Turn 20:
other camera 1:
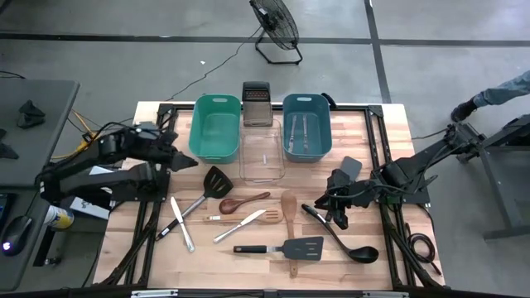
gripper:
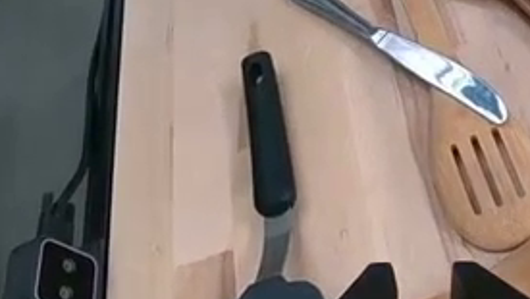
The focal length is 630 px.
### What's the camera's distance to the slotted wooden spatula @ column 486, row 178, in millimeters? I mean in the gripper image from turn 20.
323 millimeters

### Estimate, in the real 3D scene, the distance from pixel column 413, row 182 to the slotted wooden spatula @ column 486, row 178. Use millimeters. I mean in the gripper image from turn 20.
43 millimeters

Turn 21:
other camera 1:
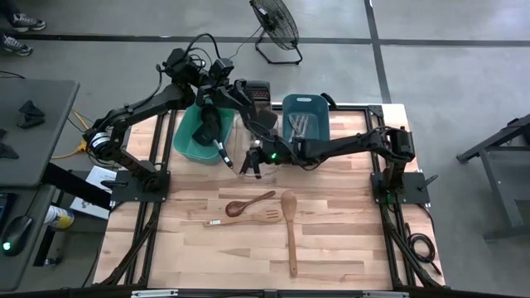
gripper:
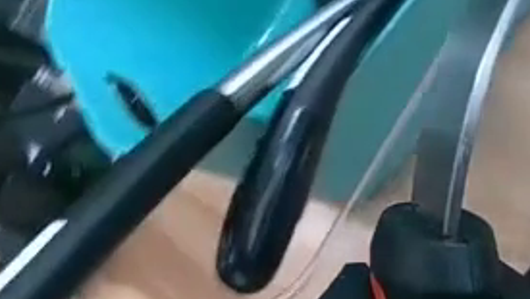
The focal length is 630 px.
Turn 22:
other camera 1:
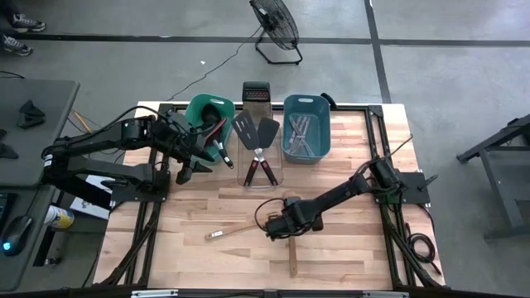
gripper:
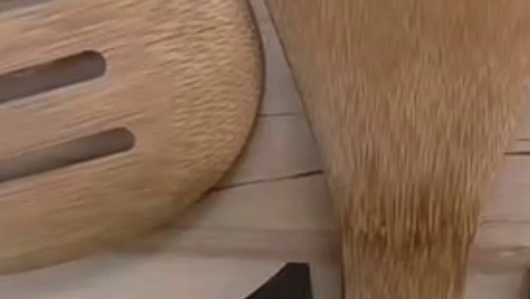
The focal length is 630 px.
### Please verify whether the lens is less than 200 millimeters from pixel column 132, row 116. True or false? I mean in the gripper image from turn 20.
false

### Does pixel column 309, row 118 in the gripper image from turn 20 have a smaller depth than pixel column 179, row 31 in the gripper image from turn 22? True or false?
false

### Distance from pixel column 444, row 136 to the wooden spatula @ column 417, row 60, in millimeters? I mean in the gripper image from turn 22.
11 millimeters

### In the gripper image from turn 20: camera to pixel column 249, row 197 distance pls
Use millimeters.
402 millimeters

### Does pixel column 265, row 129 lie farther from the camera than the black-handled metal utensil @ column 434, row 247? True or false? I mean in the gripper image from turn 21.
true

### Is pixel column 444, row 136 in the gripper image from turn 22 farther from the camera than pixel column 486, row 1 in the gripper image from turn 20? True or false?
false

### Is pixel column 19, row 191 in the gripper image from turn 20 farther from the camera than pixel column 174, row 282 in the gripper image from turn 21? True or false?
true

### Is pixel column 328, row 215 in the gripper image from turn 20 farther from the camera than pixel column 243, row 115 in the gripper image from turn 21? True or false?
true

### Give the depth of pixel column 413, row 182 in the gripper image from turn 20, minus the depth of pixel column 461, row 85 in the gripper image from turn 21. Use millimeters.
264 millimeters

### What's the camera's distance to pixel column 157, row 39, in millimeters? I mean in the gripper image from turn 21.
351 millimeters

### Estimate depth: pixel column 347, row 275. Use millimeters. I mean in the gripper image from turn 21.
97 millimeters

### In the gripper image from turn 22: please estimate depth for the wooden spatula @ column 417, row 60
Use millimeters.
82 millimeters

